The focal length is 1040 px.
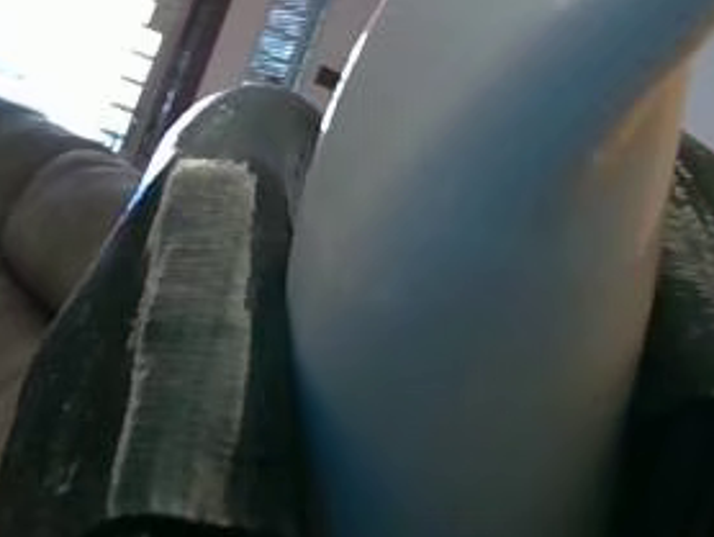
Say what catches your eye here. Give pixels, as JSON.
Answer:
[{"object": "dustpan handle", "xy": [571, 60]}]

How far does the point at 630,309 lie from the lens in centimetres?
6.0

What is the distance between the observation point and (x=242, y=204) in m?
0.07

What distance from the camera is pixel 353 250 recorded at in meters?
0.06

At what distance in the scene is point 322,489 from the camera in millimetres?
62

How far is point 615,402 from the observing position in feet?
0.21

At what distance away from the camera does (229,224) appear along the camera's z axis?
6.6 centimetres

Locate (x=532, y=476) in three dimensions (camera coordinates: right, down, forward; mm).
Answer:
(10, 12, 63)

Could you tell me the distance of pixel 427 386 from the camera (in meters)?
0.06

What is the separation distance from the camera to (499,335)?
0.06 m

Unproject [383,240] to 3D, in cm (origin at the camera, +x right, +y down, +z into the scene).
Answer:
(0.1, -0.2, 5.7)
